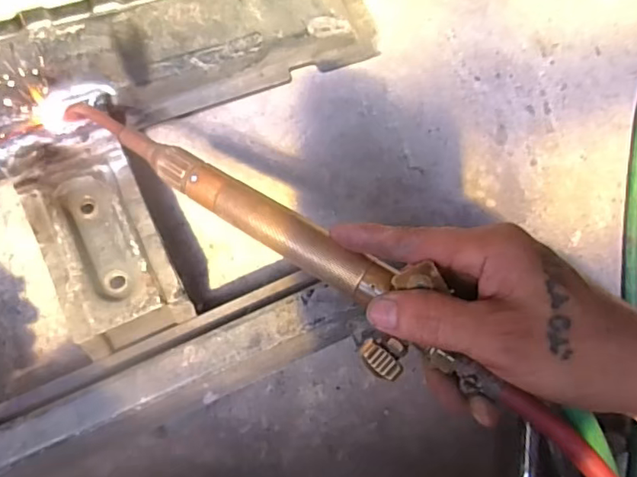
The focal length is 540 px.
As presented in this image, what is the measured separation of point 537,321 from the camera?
238 millimetres

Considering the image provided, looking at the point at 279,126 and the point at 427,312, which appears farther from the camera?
the point at 279,126

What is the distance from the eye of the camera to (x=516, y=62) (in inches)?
24.38

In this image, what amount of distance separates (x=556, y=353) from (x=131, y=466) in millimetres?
406

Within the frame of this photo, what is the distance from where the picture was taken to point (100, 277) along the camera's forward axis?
431mm

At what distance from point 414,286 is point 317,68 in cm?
36.8

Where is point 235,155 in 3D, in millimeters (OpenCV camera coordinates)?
(-86, -84, 541)

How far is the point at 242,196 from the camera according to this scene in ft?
1.065

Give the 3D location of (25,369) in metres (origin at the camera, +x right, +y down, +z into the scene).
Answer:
(-0.274, 0.123, 0.476)

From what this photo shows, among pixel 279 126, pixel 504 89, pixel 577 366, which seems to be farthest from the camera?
pixel 504 89

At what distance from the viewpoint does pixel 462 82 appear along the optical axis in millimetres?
605

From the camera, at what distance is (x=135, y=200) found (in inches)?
17.42

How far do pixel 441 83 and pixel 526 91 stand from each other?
9.6 centimetres

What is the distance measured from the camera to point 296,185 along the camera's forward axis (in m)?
0.549

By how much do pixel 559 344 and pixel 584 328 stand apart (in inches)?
0.48

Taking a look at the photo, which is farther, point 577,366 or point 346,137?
point 346,137

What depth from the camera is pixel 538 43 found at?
628 mm

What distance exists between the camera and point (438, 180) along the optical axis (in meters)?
0.583

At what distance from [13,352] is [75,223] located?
0.148 meters

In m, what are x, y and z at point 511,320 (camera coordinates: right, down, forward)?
(0.082, 0.036, 0.241)

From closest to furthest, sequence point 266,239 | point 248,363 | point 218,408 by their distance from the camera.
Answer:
1. point 266,239
2. point 248,363
3. point 218,408

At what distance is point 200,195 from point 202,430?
0.894 feet

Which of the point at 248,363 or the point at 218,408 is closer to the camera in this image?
the point at 248,363
